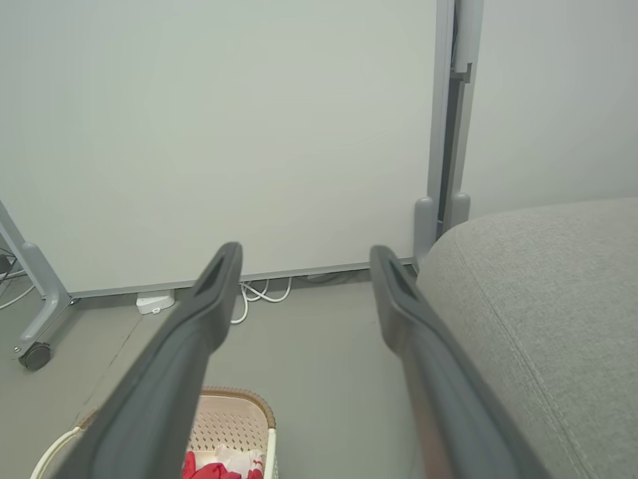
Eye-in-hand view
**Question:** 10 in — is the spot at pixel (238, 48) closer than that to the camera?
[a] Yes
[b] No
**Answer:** [b]

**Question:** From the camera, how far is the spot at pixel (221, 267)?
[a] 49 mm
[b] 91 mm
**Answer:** [b]

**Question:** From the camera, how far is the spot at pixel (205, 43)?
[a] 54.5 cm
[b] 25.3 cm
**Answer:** [a]

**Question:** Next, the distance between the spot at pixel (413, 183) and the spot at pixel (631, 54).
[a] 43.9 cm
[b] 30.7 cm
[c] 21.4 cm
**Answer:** [a]

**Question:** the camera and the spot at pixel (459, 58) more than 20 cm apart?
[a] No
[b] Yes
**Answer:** [b]

